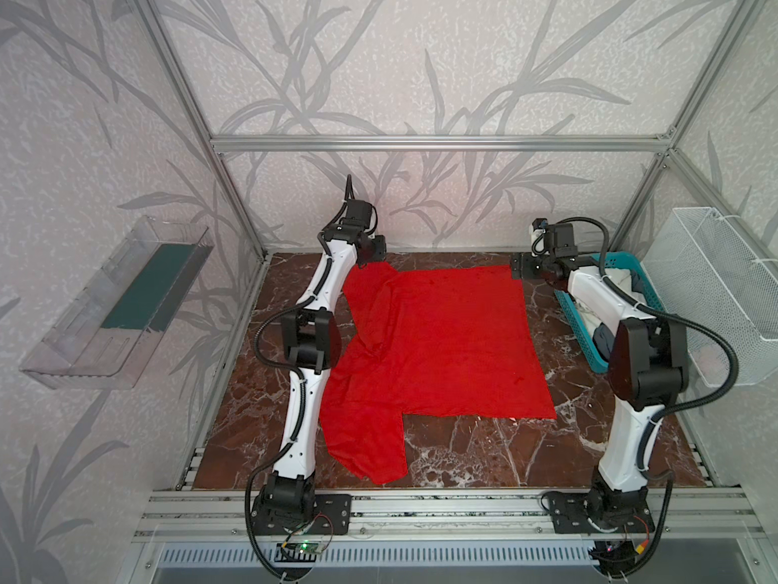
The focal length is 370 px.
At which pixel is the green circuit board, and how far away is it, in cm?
(285, 552), 72.6 cm
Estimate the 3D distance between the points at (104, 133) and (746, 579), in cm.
145.3
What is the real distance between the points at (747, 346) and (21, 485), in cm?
114.7
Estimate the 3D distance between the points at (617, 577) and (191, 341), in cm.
104.8
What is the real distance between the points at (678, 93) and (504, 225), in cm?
55.1
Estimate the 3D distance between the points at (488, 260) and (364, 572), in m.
0.88
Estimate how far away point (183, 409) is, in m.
0.89
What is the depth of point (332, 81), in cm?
87.4
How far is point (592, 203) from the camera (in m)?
1.16
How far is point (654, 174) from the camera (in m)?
1.03
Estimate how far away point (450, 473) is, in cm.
80.6
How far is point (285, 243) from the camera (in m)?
1.25
